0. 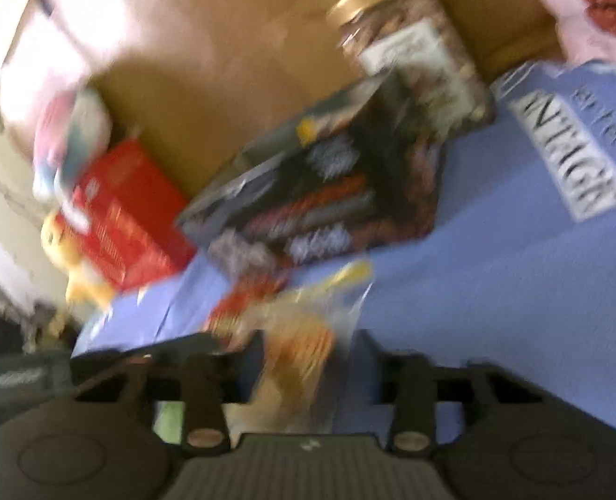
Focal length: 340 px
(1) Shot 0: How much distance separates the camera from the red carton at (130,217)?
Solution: Approximately 41.6 cm.
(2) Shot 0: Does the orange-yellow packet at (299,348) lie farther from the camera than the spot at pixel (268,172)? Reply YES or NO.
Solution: NO.
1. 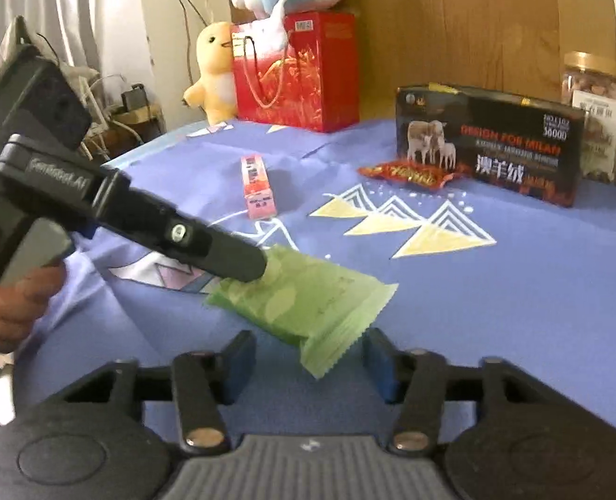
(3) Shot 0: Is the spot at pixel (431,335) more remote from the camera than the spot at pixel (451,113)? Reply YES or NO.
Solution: NO.
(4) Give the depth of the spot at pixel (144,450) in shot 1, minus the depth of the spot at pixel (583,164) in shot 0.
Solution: -9.5 cm.
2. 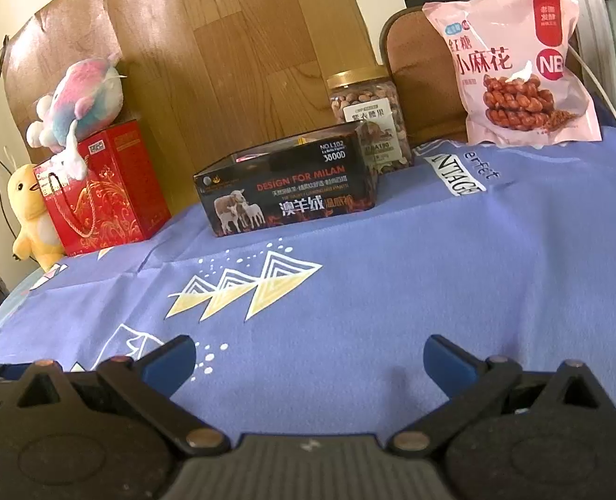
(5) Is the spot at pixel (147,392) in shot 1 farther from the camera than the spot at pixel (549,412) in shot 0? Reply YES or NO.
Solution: YES.
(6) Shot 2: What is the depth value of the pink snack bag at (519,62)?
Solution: Approximately 33.3 cm.
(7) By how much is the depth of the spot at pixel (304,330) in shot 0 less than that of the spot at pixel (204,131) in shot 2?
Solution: 40.5 cm.
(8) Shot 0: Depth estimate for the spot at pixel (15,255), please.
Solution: Approximately 60.7 cm.
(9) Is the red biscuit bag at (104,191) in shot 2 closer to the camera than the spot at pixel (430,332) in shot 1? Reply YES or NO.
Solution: NO.
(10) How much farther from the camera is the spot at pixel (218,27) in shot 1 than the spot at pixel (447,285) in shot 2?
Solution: 33.1 cm.
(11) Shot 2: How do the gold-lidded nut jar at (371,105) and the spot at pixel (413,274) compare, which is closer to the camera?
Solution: The spot at pixel (413,274).
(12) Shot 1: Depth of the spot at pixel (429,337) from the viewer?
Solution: Approximately 15.6 cm.
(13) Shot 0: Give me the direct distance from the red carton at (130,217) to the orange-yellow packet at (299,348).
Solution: Approximately 36.6 cm.
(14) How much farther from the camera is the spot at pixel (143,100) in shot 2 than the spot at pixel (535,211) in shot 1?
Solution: 30.3 cm.
